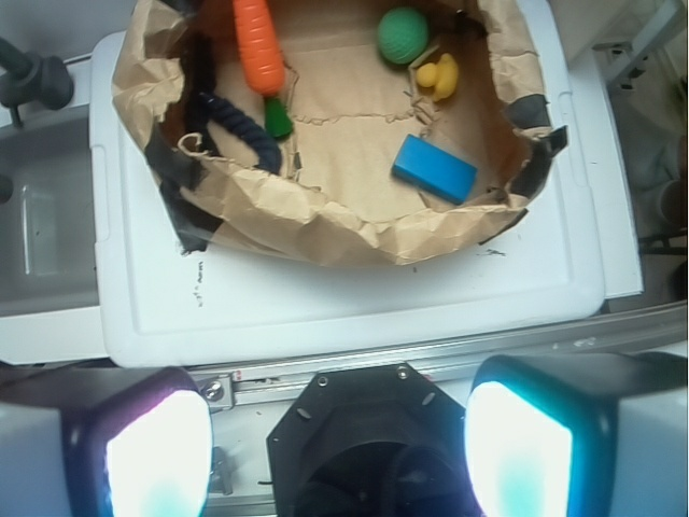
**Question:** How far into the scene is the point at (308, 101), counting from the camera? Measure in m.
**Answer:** Around 0.317 m

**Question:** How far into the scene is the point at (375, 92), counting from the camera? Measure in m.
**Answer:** Around 0.315 m

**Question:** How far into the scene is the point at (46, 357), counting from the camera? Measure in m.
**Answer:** Around 0.306 m

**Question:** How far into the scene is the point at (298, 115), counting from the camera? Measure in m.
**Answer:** Around 0.316 m

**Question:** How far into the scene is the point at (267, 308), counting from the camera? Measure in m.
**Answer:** Around 0.298 m

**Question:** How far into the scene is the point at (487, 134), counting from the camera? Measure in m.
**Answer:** Around 0.291 m

